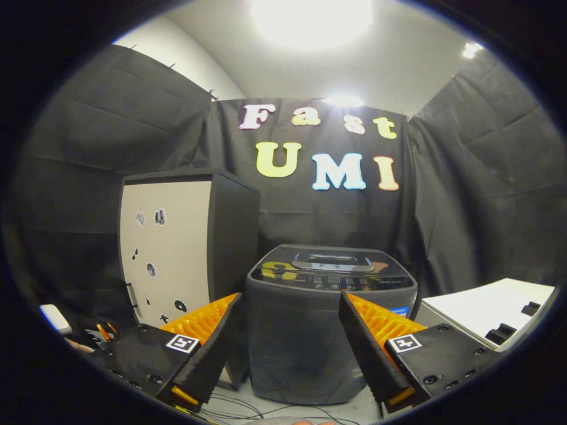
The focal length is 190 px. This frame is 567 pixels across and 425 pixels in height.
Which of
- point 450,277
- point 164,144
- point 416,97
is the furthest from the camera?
point 416,97

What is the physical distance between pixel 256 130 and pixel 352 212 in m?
0.71

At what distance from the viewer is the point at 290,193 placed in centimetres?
85.4

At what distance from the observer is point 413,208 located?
74.1 centimetres

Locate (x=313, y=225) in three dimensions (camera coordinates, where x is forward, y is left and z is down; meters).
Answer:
(0.805, -0.128, 0.064)

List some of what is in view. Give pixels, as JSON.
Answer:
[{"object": "bright lamp", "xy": [312, 18]}, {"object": "grey washing machine", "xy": [303, 336]}, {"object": "white table", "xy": [489, 310]}, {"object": "tall cabinet", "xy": [168, 254]}]

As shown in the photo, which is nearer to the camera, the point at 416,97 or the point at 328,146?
the point at 328,146

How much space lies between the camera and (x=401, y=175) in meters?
0.81

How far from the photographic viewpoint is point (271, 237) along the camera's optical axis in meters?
0.81

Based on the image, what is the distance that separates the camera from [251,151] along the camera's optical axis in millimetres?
930

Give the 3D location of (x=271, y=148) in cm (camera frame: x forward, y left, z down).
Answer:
(92.8, 6.2, -37.1)

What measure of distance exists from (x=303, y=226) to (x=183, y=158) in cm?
79.8

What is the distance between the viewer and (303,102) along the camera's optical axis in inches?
40.23

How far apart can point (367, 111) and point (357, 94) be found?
60.67 inches

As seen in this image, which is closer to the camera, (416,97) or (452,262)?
(452,262)

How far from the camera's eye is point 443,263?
593 mm

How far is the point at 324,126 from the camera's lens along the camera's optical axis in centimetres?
94.5

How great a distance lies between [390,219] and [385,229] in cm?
5.5
